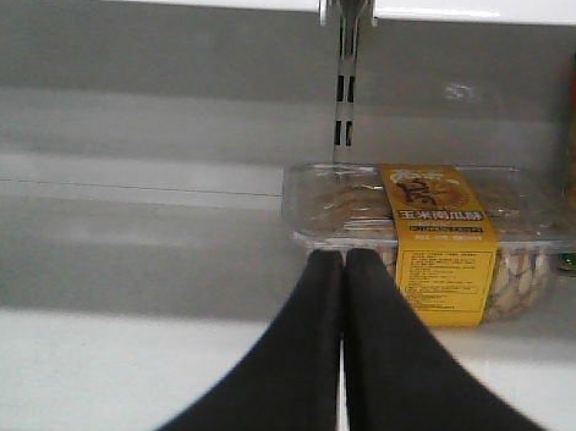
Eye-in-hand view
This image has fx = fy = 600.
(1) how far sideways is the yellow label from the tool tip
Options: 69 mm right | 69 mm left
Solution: 69 mm right
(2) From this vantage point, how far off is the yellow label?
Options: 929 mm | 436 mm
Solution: 436 mm
